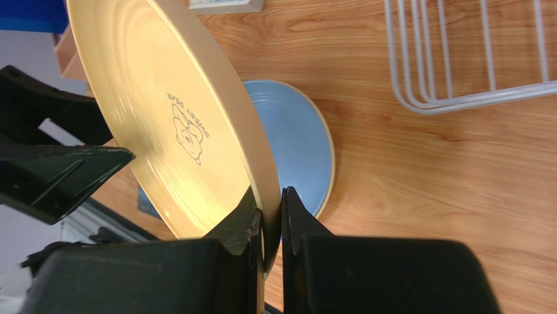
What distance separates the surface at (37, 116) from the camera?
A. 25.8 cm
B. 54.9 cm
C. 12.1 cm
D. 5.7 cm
A.
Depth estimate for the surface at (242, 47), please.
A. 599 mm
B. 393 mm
B.
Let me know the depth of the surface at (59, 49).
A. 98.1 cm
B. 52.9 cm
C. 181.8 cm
B.
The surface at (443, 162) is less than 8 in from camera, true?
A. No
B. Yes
A.
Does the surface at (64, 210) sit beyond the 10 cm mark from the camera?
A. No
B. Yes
B.
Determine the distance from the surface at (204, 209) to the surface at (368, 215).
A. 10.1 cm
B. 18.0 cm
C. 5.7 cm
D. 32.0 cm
B.
